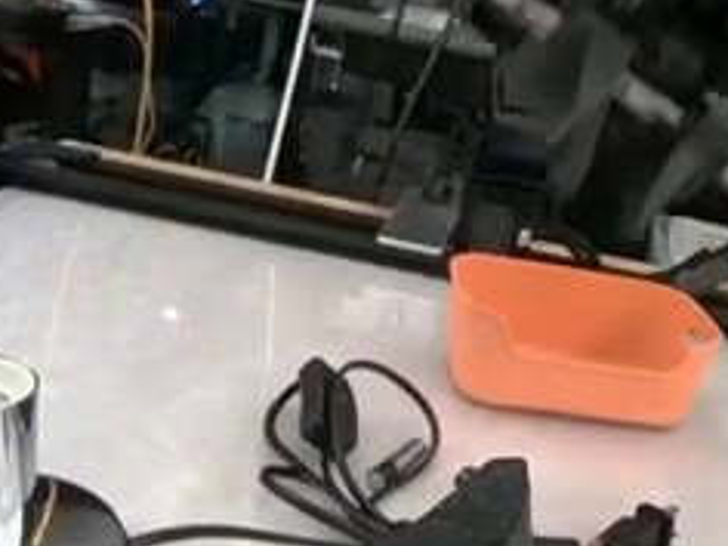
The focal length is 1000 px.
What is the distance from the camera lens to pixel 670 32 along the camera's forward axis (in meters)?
0.429

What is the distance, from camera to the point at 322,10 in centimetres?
109.6

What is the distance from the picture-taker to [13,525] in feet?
1.101

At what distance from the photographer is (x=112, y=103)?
250.3 cm

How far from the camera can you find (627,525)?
417mm

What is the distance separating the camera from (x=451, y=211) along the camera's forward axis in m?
0.855

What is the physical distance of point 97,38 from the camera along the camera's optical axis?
7.512ft

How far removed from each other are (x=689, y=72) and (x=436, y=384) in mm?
228

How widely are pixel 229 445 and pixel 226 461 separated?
16 millimetres

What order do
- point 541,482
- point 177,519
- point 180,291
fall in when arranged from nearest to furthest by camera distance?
point 177,519 → point 541,482 → point 180,291

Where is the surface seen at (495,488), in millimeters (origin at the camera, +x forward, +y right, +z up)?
(95, 13, -21)

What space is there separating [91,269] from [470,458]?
28.9cm

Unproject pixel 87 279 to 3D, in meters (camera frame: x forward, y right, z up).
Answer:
(0.637, -0.163, -0.005)

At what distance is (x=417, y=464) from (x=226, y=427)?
92 millimetres

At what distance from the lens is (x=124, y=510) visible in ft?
1.333

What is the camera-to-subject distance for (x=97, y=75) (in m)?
2.366

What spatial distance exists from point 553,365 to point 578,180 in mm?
141

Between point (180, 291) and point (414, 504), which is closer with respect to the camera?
point (414, 504)

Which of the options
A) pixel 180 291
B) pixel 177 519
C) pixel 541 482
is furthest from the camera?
pixel 180 291

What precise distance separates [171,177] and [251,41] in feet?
8.182

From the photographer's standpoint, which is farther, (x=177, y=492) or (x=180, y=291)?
(x=180, y=291)

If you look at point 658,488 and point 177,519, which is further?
point 658,488

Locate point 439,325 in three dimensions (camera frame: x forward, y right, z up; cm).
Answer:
(65.2, 5.1, -3.4)
